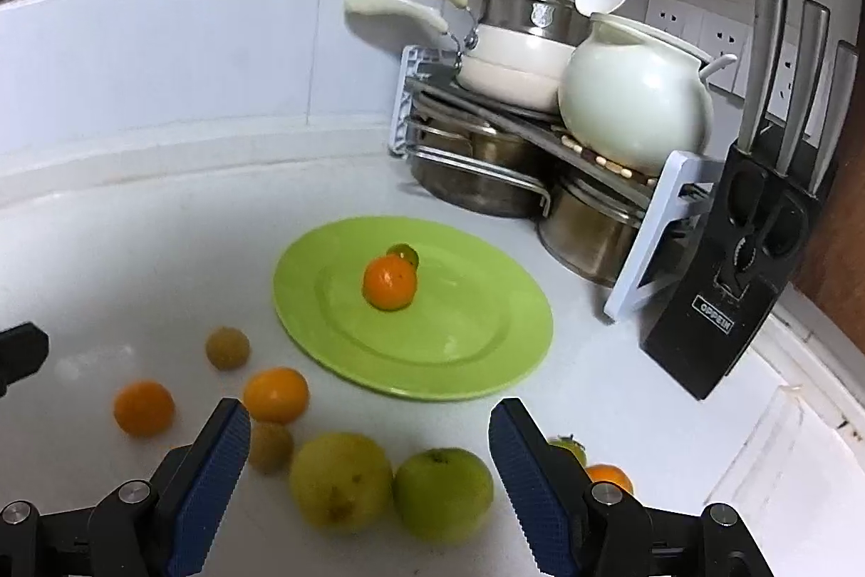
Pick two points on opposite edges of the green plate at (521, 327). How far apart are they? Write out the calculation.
Physical size ~ 21.5 cm
Edge pixels: (272, 289), (553, 329)
Apparent size = sqrt((553 - 272)**2 + (329 - 289)**2) = 284 px
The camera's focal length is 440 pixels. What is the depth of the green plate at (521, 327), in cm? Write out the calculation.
Distance from the camera = focal length * physical size / apparent size = 440 * 21.5 / 284 = 33.3 cm
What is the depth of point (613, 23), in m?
0.275
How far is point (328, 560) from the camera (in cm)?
18.1
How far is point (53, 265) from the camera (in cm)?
32.9
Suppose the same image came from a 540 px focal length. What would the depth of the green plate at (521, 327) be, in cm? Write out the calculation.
Distance from the camera = focal length * physical size / apparent size = 540 * 21.5 / 284 = 40.9 cm
